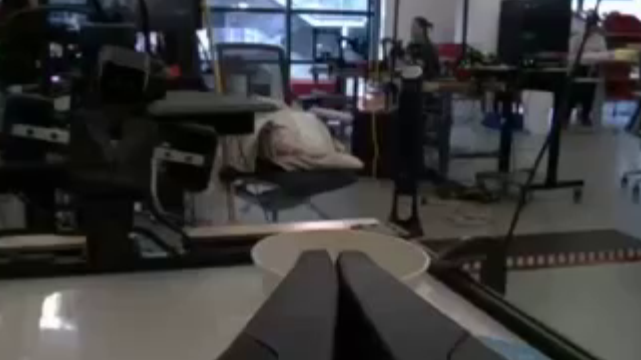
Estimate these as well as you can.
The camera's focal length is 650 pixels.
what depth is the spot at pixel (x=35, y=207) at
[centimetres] approximately 94.1 centimetres
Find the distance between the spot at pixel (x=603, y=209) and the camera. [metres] approximately 4.666 metres
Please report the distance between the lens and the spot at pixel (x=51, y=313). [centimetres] approximately 61.0 centimetres
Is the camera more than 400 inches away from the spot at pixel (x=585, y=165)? nope
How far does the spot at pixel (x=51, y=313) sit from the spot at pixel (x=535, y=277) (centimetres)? approximately 309.8 centimetres
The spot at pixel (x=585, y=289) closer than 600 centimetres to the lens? yep
